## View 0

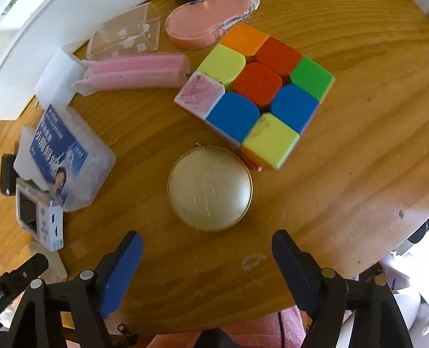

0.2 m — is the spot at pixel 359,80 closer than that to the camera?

Yes.

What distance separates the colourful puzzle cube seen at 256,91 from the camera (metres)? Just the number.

0.078

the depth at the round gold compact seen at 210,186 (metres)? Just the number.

0.117

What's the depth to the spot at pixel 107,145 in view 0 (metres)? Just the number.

0.150

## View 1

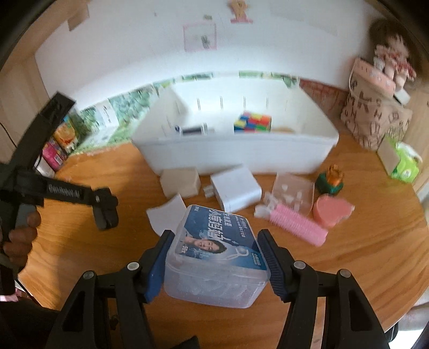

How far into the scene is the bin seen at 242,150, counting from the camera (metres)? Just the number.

0.220

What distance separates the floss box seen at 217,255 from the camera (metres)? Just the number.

0.089

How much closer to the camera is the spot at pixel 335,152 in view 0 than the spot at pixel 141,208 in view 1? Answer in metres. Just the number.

0.123

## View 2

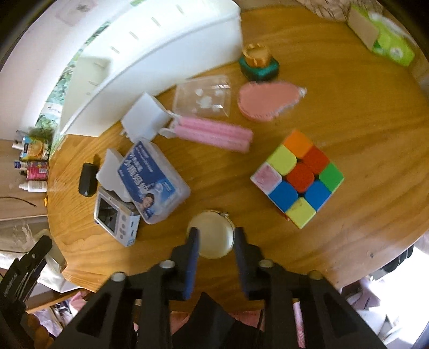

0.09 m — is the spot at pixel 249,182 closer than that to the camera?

No.

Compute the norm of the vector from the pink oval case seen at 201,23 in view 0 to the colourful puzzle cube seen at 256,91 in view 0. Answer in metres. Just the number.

0.095

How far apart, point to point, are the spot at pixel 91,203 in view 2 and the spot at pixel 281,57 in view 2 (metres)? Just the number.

0.403

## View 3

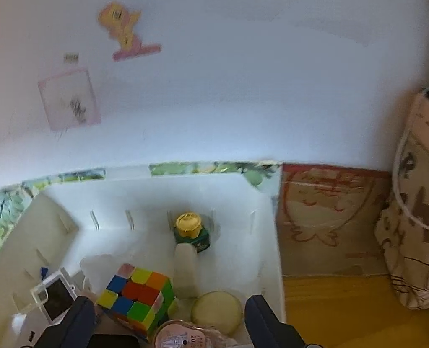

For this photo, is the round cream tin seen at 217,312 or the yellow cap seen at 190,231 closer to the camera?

round cream tin

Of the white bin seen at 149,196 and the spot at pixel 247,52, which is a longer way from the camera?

white bin seen at 149,196

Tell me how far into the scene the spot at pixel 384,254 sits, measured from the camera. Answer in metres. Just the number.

0.290

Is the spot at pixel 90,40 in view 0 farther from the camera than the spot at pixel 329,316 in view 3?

No.

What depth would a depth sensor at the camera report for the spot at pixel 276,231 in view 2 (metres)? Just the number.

0.167

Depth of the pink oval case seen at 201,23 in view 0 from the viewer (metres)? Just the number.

0.120

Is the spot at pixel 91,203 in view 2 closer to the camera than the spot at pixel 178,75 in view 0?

No.

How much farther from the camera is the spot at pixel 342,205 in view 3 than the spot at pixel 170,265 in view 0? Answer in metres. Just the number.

0.185

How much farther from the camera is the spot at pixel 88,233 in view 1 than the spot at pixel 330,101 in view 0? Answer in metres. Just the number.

0.100

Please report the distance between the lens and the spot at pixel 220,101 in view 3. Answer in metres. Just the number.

0.266

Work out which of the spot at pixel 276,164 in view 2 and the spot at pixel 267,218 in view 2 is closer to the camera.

spot at pixel 276,164 in view 2

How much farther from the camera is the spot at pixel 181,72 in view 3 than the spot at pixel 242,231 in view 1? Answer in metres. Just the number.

0.134

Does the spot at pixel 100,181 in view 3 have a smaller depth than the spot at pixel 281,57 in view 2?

No.

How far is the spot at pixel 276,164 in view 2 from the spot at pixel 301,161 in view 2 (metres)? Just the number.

0.020

